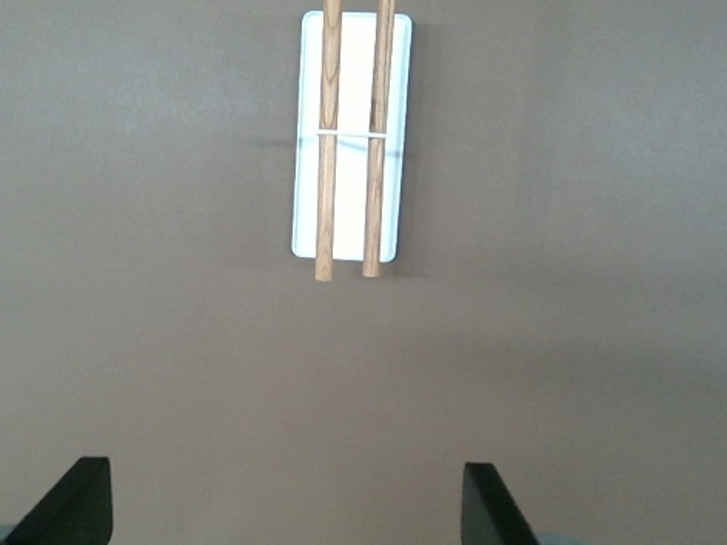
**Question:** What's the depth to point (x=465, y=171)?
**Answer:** 606 millimetres

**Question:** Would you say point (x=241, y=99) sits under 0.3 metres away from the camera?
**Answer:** nope

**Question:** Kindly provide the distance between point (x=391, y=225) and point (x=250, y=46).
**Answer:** 227 millimetres

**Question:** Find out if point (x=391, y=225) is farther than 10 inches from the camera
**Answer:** yep

